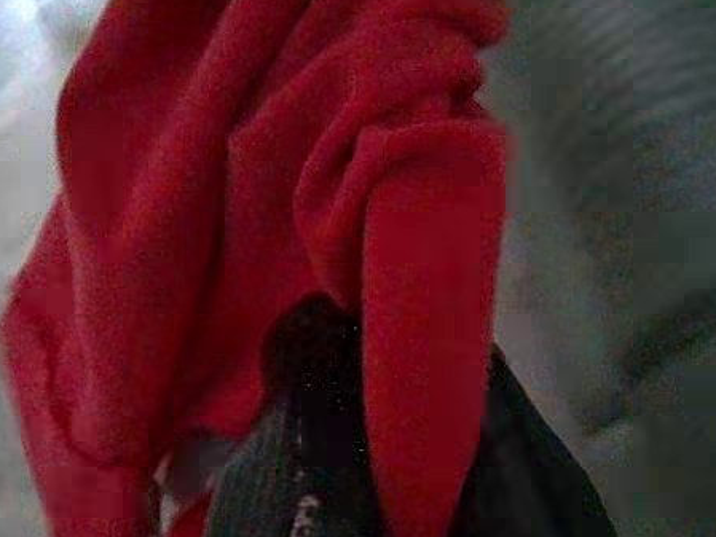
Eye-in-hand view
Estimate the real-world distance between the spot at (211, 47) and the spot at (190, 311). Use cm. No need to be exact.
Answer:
4
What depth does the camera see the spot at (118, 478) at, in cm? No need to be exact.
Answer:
11
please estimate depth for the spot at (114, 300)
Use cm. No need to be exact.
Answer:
10
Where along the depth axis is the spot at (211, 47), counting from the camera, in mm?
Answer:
88
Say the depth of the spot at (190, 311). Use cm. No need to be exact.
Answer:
11
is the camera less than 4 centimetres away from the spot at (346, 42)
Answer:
Nope.
